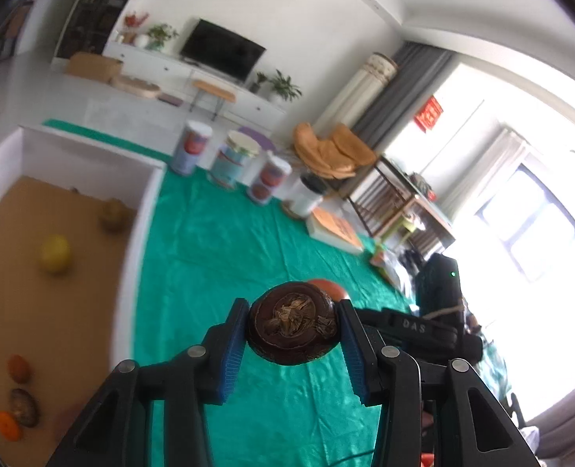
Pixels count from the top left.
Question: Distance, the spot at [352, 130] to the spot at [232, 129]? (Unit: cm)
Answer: Straight line: 141.2 centimetres.

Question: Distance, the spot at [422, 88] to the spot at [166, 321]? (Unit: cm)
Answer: Straight line: 301.0 centimetres.

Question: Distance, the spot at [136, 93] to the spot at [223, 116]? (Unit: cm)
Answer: Straight line: 103.1 centimetres.

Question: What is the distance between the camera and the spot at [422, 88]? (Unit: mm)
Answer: Depth: 2066 millimetres.

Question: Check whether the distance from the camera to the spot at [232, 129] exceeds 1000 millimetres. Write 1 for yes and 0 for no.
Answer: 1

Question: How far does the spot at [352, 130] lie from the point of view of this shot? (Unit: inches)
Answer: It's about 106.5 inches away.

